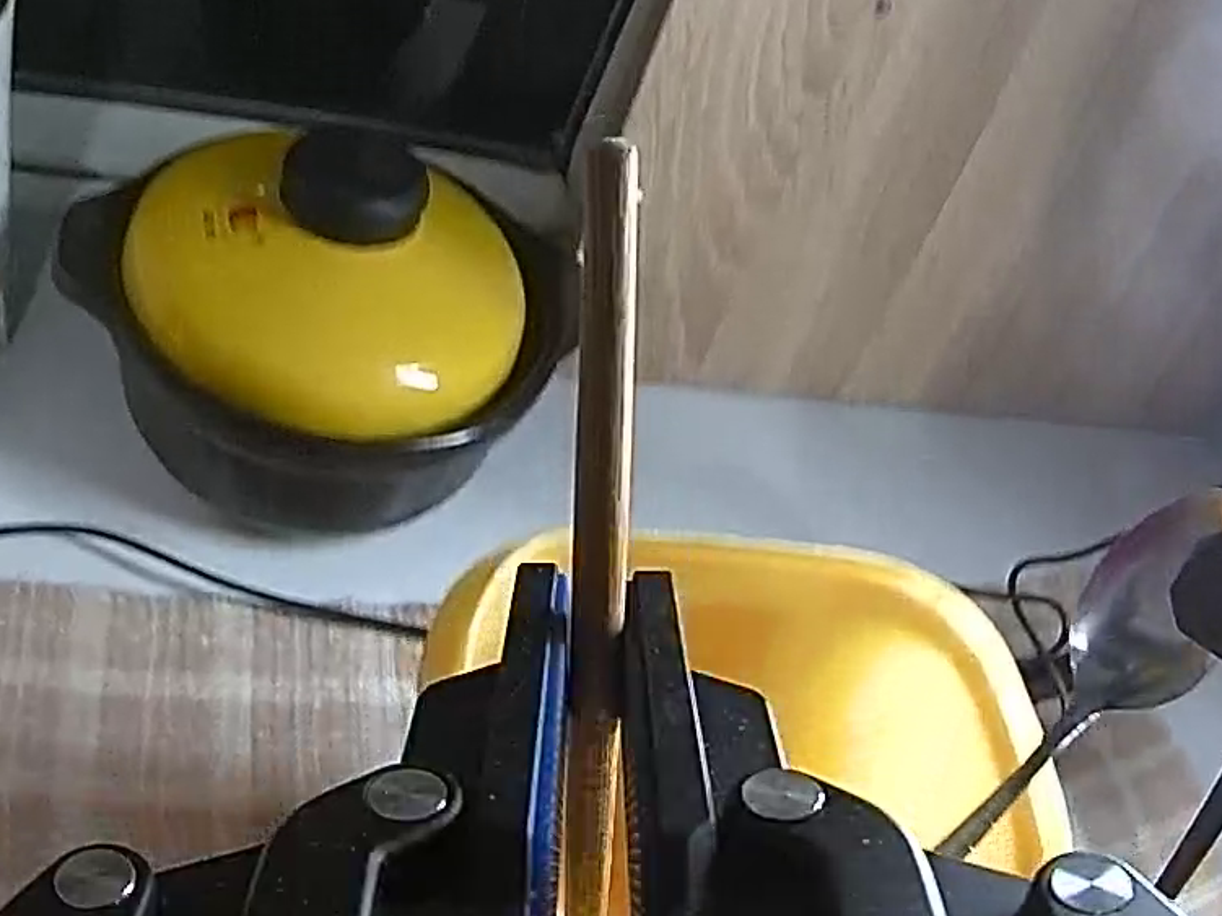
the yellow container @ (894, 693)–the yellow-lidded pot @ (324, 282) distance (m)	0.206
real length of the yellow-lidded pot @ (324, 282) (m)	0.141
